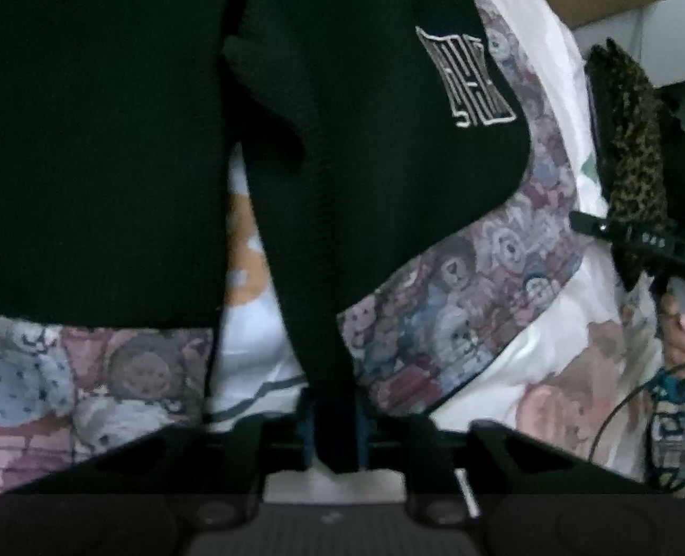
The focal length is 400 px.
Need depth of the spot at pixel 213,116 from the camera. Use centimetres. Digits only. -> 13
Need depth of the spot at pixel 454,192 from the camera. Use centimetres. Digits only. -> 21
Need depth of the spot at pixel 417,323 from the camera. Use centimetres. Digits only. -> 19
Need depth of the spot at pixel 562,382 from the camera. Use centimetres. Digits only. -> 27
